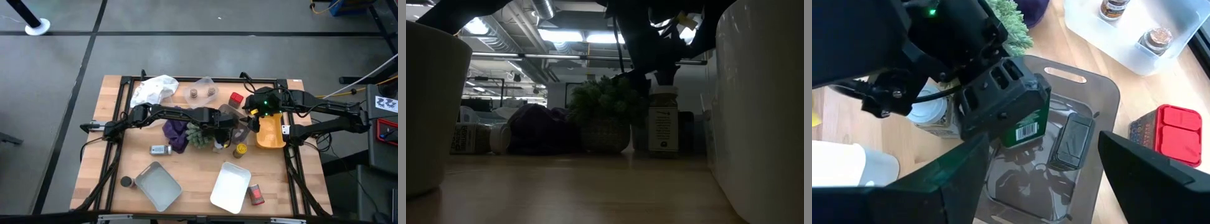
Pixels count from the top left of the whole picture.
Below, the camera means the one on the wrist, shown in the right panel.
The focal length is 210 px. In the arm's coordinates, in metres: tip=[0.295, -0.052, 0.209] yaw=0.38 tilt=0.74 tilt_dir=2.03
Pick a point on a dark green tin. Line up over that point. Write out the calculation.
Dark green tin: pixel (1025, 126)
Spot straight below the gripper: (1040, 174)
Gap right in the picture ~ -0.018 m
Gap up in the picture ~ 0.047 m
Picture right, in the arm's axes = (cos(yaw), sin(yaw)) = (cos(0.38), sin(0.38)) = (0.929, 0.371)
Picture up, in the arm's axes = (-sin(yaw), cos(yaw)) = (-0.371, 0.929)
Move = gap right * picture right + gap up * picture up = -0.018 * (0.929, 0.371) + 0.047 * (-0.371, 0.929) = (-0.034, 0.037) m
New position = tip + move = (0.295, -0.052) + (-0.034, 0.037) = (0.261, -0.015) m
Length of the move = sqrt((-0.034)**2 + 0.037**2) = 0.050 m
Lined up before moving (within 0.02 m)? 0.050 >= 0.02, so no
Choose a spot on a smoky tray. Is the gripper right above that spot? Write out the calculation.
Smoky tray: pixel (1102, 91)
Spot straight below the gripper: (1040, 174)
Gap right in the picture ~ 0.081 m
Gap up in the picture ~ 0.097 m
Picture right, in the arm's axes = (cos(yaw), sin(yaw)) = (cos(0.38), sin(0.38)) = (0.929, 0.371)
Picture up, in the arm's axes = (-sin(yaw), cos(yaw)) = (-0.371, 0.929)
Move = gap right * picture right + gap up * picture up = 0.081 * (0.929, 0.371) + 0.097 * (-0.371, 0.929) = (0.039, 0.120) m
New position = tip + move = (0.295, -0.052) + (0.039, 0.120) = (0.334, 0.068) m
Length of the move = sqrt(0.039**2 + 0.120**2) = 0.126 m
Lined up (within 0.02 m)? 0.126 >= 0.02, so no
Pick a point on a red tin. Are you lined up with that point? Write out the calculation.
Red tin: pixel (1166, 134)
Spot straight below the gripper: (1040, 174)
Gap right in the picture ~ 0.141 m
Gap up in the picture ~ 0.036 m
Picture right, in the arm's axes = (cos(yaw), sin(yaw)) = (cos(0.38), sin(0.38)) = (0.929, 0.371)
Picture up, in the arm's axes = (-sin(yaw), cos(yaw)) = (-0.371, 0.929)
Move = gap right * picture right + gap up * picture up = 0.141 * (0.929, 0.371) + 0.036 * (-0.371, 0.929) = (0.118, 0.086) m
New position = tip + move = (0.295, -0.052) + (0.118, 0.086) = (0.413, 0.034) m
Length of the move = sqrt(0.118**2 + 0.086**2) = 0.146 m
Lined up (within 0.02 m)? 0.146 >= 0.02, so no
